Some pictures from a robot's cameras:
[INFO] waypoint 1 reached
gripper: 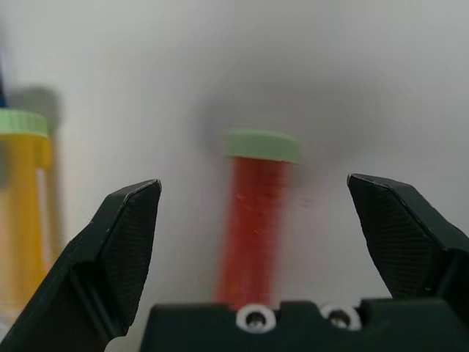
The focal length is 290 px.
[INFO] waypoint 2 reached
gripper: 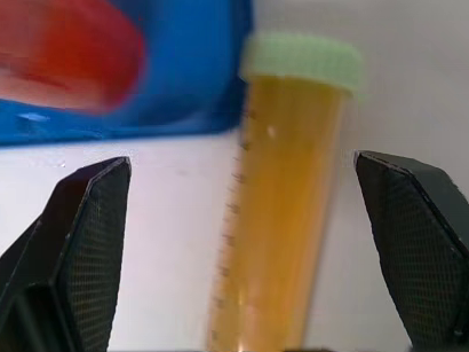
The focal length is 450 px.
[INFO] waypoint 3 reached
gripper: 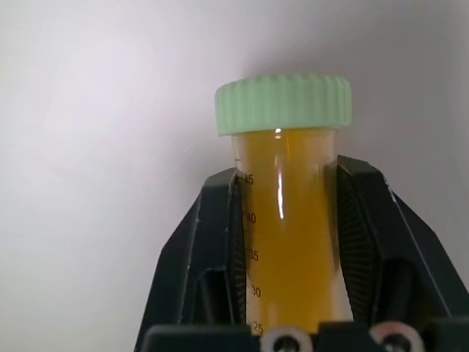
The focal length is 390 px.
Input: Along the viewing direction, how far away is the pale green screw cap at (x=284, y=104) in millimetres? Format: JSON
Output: {"value_mm": 81}
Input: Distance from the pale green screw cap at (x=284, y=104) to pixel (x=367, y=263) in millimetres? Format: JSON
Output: {"value_mm": 36}
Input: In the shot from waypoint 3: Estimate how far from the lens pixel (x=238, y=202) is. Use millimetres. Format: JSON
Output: {"value_mm": 91}
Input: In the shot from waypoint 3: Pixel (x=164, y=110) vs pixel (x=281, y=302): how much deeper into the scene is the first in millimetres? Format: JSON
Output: {"value_mm": 30}
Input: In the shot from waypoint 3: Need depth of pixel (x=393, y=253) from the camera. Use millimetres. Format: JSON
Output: {"value_mm": 64}
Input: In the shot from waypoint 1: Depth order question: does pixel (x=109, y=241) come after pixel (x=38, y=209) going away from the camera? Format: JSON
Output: {"value": false}
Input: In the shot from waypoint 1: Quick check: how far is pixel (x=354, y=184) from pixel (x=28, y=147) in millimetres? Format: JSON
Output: {"value_mm": 146}
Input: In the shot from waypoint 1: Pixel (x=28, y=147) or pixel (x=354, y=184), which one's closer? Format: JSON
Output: {"value": "pixel (x=354, y=184)"}
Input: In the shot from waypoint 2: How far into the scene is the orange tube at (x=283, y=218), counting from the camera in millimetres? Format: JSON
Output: {"value_mm": 126}
